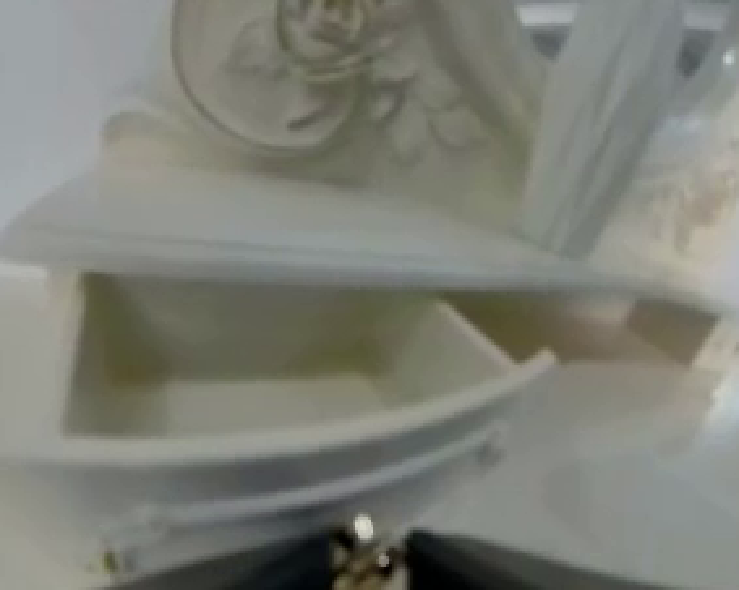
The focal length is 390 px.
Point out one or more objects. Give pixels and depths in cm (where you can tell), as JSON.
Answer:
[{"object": "small gold knob", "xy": [361, 557]}, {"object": "drawer", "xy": [278, 437]}, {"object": "raised shelf", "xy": [309, 233], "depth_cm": 14.8}]

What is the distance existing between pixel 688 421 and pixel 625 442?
4.21 inches

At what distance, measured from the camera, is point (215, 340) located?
6.22 inches

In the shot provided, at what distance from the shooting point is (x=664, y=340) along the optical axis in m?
0.403

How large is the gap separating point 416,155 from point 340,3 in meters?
0.108

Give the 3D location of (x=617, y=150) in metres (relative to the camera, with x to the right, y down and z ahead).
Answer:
(0.140, -0.085, 0.201)

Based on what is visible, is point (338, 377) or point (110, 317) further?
point (338, 377)

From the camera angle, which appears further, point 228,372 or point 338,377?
point 338,377

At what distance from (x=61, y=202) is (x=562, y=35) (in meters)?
0.309

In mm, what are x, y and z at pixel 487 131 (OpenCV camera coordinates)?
(84, -119, 274)

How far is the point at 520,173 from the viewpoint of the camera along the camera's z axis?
0.293 m

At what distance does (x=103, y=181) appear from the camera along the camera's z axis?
168mm

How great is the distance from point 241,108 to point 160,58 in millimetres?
52

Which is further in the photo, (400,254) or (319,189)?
(319,189)

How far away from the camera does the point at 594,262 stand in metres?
0.250

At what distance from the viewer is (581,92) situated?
20.2 cm

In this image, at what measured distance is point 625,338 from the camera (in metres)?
0.404

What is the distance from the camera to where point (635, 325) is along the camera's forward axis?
1.430 ft
